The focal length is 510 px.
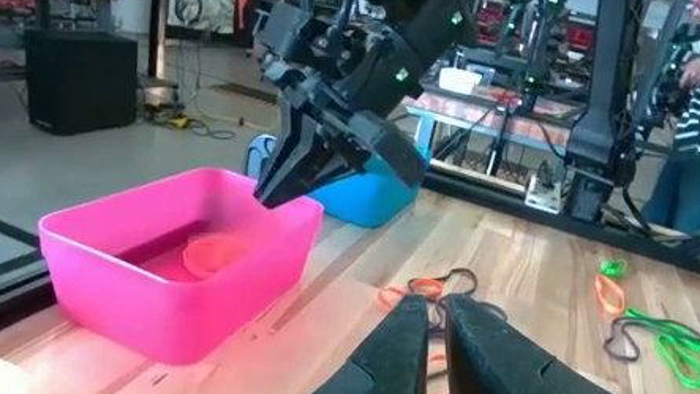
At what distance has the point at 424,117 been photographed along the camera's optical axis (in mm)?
1830

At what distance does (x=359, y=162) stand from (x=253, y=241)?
0.537 feet

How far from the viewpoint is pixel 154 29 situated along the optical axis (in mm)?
4342

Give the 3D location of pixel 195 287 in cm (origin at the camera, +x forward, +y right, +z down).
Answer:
(30.1, -8.9, 5.2)

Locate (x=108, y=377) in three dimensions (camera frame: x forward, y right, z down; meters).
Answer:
(0.310, -0.144, 0.108)

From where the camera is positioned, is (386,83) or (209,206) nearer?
(386,83)

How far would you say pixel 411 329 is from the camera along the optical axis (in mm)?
84

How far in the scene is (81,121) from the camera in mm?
3299

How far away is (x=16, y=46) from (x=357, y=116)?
12.028 feet

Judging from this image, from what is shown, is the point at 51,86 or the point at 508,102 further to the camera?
the point at 51,86

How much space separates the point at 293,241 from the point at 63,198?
241.2 centimetres

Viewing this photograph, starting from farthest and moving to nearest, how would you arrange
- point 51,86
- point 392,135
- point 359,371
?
point 51,86, point 392,135, point 359,371

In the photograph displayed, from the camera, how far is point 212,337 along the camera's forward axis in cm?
34.2

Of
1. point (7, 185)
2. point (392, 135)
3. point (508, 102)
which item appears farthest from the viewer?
point (7, 185)

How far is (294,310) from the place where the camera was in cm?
41.0

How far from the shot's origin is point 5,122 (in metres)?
3.255

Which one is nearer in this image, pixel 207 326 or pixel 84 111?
pixel 207 326

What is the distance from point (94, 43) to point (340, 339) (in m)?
3.362

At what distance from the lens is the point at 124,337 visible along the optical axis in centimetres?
33.3

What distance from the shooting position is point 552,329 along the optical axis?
447 millimetres

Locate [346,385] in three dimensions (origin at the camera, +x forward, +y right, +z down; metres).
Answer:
(0.065, 0.000, 0.024)

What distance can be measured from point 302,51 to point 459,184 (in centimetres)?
47.9

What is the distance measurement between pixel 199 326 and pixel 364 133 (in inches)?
6.15
